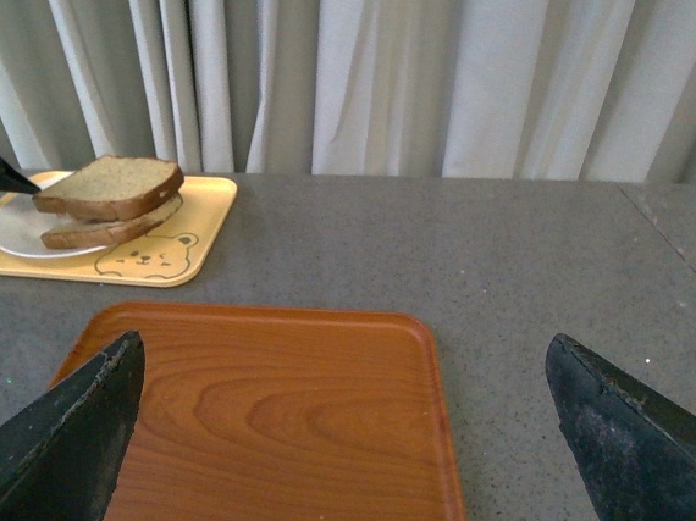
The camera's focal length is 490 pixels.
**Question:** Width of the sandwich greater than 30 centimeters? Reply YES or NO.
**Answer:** NO

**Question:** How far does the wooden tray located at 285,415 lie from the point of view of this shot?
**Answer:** 36.7 centimeters.

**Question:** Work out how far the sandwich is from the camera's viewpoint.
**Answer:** Maybe 50.6 centimeters.

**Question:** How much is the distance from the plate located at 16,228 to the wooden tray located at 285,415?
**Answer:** About 40.5 centimeters apart.

